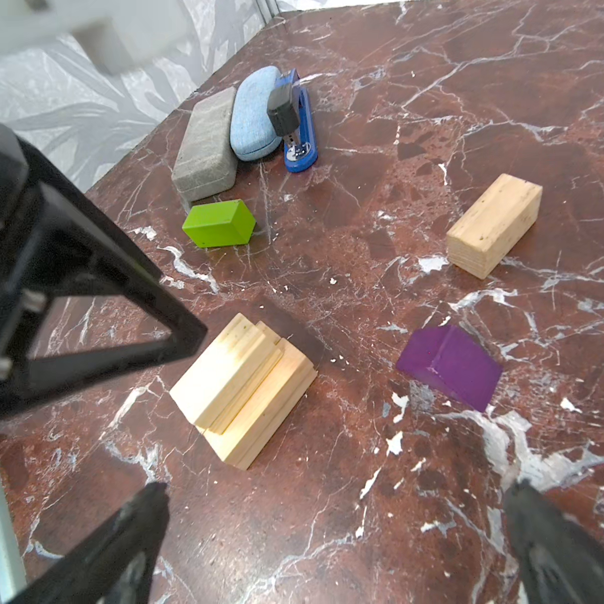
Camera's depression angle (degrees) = 49
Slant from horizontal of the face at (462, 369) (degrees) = 46
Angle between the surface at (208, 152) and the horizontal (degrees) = 3
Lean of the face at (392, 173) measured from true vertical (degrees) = 90
